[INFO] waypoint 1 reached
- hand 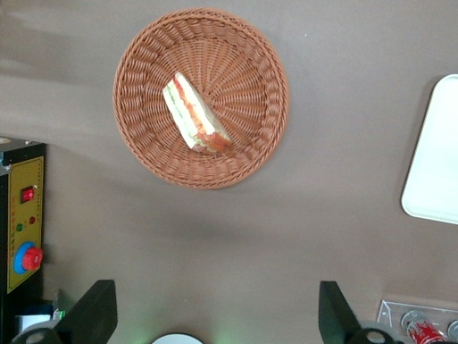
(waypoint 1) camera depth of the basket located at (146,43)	22.6 inches.
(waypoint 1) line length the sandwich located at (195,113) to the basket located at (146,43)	6.1 inches.
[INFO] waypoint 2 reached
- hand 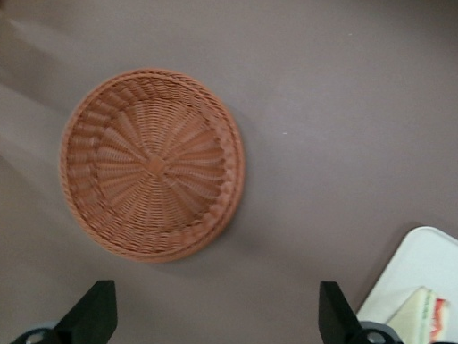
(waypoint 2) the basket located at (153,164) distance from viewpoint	22.5 inches.
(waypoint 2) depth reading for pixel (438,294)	20.4 inches.
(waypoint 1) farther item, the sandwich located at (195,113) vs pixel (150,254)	Pixel (150,254).
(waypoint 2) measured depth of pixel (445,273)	20.3 inches.
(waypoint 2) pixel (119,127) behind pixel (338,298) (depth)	17.9 inches.
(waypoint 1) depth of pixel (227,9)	23.5 inches.
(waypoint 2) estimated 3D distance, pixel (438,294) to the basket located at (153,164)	19.5 inches.
